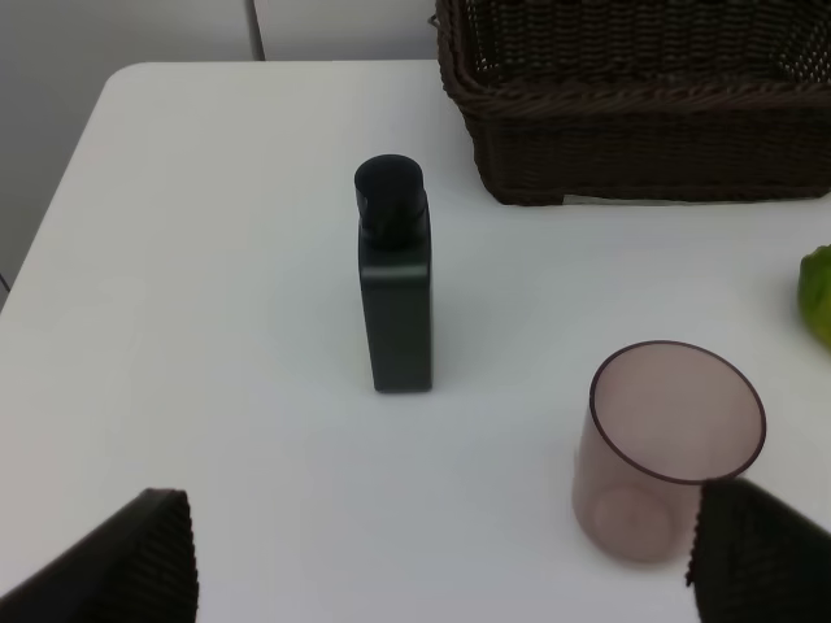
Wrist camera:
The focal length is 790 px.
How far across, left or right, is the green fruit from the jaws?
right 8.4 in
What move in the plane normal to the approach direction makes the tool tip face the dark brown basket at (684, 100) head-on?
right 5.7 in, then up 0.5 in
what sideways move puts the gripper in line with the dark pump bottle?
left 0.6 in
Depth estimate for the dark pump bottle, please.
13.7 in
